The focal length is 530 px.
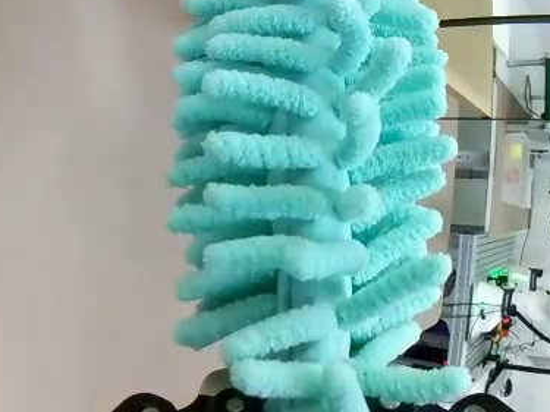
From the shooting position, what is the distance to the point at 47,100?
0.34m

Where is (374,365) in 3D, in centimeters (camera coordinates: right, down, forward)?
(2.0, 3.2, 10.3)

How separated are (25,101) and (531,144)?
10.787ft

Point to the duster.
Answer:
(314, 150)

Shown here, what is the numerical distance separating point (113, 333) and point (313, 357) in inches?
13.26

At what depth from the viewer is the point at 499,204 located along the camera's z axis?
8.598 feet

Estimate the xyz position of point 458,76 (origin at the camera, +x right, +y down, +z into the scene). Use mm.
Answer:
(186, -132, 506)

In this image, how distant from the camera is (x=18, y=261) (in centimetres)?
32.9

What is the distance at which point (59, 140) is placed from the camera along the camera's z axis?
0.35m

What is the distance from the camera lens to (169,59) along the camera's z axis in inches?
17.15

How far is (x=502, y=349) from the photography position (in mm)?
2615

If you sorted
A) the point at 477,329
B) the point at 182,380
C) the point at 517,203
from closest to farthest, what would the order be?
the point at 182,380
the point at 477,329
the point at 517,203

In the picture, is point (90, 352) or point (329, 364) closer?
point (329, 364)

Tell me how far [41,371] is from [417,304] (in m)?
0.32

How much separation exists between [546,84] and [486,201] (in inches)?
28.97

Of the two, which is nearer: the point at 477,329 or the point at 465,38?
the point at 465,38

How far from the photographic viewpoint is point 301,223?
0.11m

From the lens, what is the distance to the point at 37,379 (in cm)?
33.9
